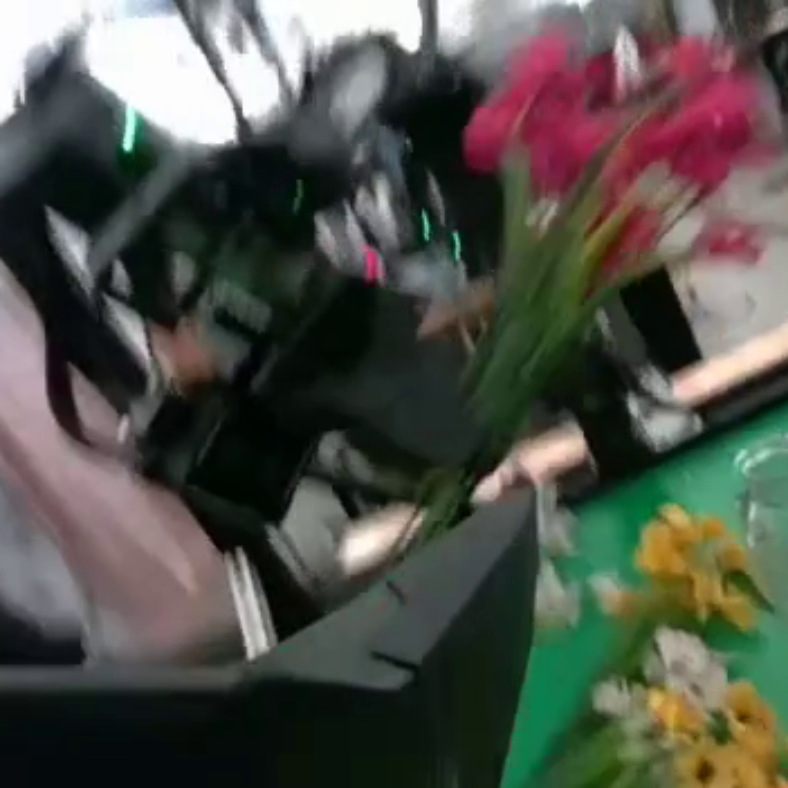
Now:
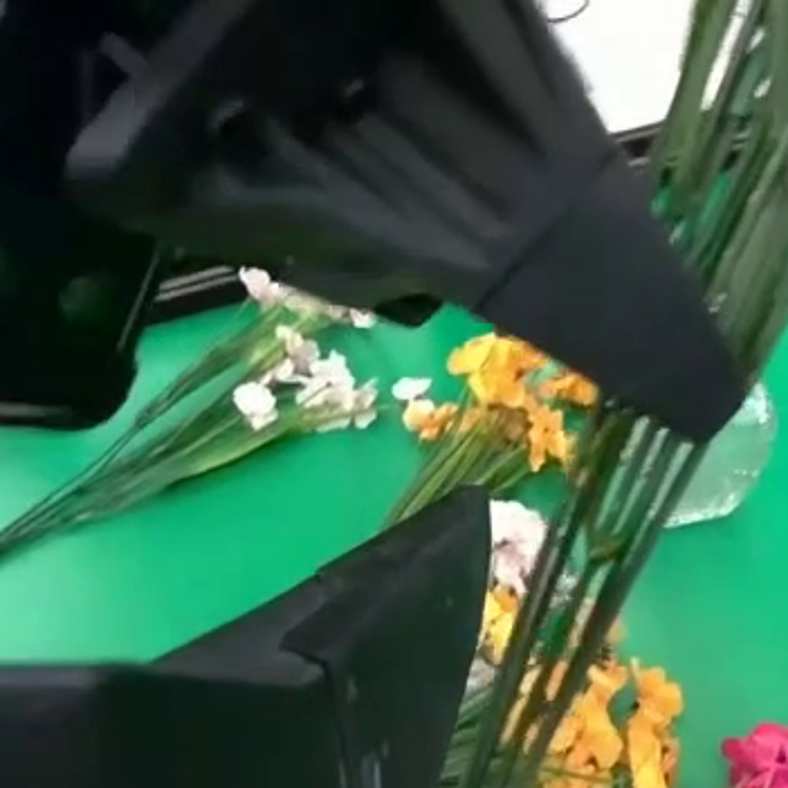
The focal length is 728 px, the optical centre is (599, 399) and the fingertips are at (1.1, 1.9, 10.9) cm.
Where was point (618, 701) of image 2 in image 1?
[779, 778]
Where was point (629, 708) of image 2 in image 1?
out of view
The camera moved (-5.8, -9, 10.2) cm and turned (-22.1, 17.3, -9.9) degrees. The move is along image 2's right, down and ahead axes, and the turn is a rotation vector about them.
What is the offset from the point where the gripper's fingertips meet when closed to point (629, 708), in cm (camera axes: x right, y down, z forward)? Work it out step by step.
Match in image 1: out of view, so can't triangulate
Depth ~ 32.0 cm
Right of the camera = (x - centre x) * depth / focal length = (629 - 599) * 32.0 / 728 = 1.3 cm
Down from the camera = (y - centre y) * depth / focal length = (708 - 399) * 32.0 / 728 = 13.6 cm
From the fingertips = (right, down, depth) - fingertips = (1.3, 13.6, 32.0) - (1.1, 1.9, 10.9) = (0.2, 11.7, 21.1) cm
Between the fingers? no
